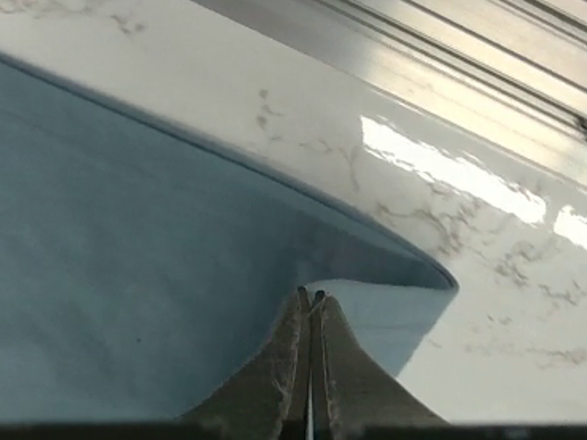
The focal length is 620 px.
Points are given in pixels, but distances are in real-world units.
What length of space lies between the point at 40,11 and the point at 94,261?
9.6 centimetres

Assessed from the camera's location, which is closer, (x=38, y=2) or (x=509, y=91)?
(x=38, y=2)

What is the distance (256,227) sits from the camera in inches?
9.63

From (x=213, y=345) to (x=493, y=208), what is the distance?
0.13 m

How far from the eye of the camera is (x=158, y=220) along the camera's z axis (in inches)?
9.66

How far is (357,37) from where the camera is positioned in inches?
9.69

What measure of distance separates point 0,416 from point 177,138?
144 mm

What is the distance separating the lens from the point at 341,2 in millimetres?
244

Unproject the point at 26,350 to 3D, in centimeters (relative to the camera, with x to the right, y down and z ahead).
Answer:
(-11.0, 5.4, 26.0)

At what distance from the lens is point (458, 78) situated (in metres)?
0.25

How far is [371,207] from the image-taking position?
24.3 cm

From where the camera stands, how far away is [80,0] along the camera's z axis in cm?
23.1

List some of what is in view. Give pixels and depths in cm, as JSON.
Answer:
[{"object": "aluminium frame rail", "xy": [450, 16], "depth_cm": 25.2}]

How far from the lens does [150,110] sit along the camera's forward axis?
0.780 feet

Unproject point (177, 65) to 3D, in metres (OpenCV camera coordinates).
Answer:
(-0.043, -0.057, 0.234)

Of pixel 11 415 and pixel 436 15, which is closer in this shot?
pixel 436 15

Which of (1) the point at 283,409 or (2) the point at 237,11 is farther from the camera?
(2) the point at 237,11

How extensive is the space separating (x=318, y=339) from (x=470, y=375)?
16.4 cm
